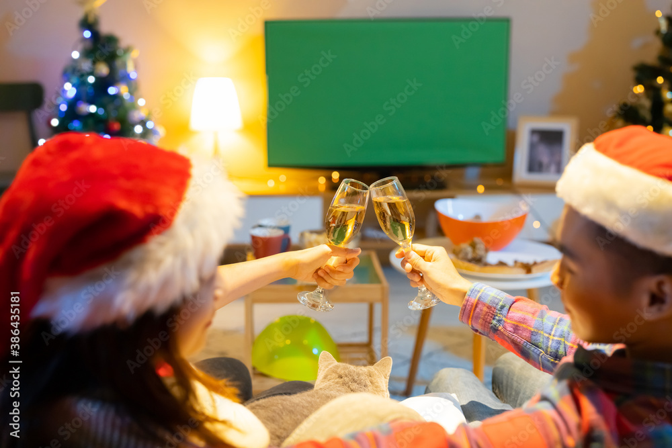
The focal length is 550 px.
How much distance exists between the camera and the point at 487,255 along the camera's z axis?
2.08 meters

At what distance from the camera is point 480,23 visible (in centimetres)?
374

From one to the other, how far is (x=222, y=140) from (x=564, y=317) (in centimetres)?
335

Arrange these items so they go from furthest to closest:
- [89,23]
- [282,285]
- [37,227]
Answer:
[89,23] → [282,285] → [37,227]

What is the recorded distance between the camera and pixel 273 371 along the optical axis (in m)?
1.96

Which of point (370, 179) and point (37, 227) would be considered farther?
point (370, 179)

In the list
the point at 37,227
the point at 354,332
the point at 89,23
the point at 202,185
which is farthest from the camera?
the point at 89,23

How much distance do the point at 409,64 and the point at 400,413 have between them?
3.34 meters

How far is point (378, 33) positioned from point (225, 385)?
3130 mm

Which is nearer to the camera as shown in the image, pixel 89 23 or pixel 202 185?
pixel 202 185

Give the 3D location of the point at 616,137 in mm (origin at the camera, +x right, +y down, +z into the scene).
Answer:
(420, -130, 825)

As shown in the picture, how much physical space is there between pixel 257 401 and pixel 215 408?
7.0 inches

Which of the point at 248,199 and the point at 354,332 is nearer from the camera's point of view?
the point at 354,332

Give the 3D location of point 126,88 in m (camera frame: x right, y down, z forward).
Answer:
(-1.34, -0.87, 3.53)

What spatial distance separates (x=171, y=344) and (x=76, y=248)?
7.0 inches

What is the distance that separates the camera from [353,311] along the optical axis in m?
3.12

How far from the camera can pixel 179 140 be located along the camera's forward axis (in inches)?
160

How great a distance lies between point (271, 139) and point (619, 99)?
2.63m

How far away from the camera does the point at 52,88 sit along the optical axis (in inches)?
155

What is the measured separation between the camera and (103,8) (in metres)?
3.83

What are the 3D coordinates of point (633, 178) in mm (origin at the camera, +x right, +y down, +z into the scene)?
(407, -63, 754)

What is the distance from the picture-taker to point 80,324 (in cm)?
66

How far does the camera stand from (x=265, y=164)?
154 inches
